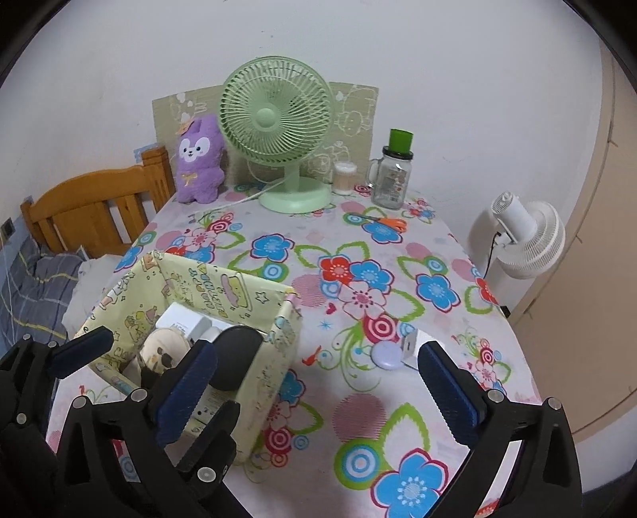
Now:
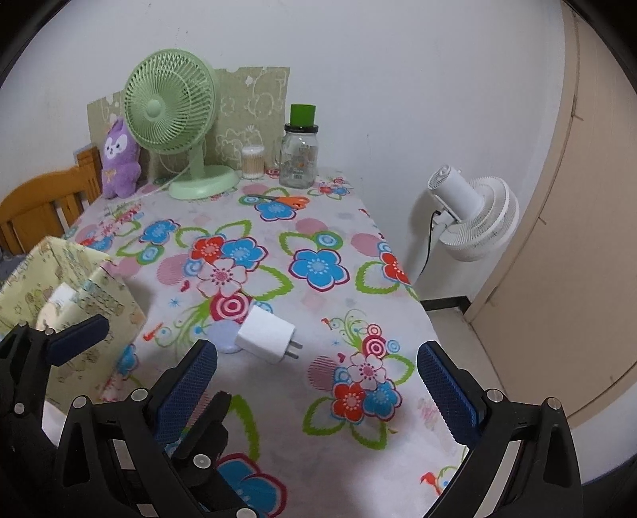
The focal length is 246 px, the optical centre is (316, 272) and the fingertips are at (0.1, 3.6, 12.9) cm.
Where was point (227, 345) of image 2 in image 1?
[393, 363]
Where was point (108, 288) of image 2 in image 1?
[292, 321]
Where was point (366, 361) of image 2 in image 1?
[484, 367]
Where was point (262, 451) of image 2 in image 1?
[431, 443]
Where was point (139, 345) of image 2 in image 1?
[300, 370]
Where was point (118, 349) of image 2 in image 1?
[282, 376]
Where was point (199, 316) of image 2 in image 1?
[355, 338]
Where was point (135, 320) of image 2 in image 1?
[295, 346]
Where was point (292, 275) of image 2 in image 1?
[420, 299]
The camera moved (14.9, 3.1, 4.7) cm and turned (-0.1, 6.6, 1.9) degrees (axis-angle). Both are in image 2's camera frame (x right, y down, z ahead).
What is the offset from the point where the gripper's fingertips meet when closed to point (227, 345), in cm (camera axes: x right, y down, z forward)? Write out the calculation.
Same point in image 1: (393, 363)
Lens distortion: too large to triangulate
Depth: about 22.0 cm
Right of the camera: about -8.6 cm
Down from the camera: about 7.0 cm
From the fingertips = (right, down, depth) - fingertips = (-8.6, 7.0, 22.0) - (0.1, 3.6, 12.9) = (-8.7, 3.4, 9.1) cm
Would closing now pinch that exact spot? no
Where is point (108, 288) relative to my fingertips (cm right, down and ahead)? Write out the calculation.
Same point in image 1: (292, 321)
Lens distortion: too large to triangulate
Depth: about 16.8 cm
Right of the camera: about -19.4 cm
Down from the camera: about 1.4 cm
From the fingertips = (right, down, depth) - fingertips = (-19.4, 1.4, 16.8) - (0.1, 3.6, 12.9) = (-19.5, -2.2, 3.9) cm
Would closing now pinch that exact spot? no
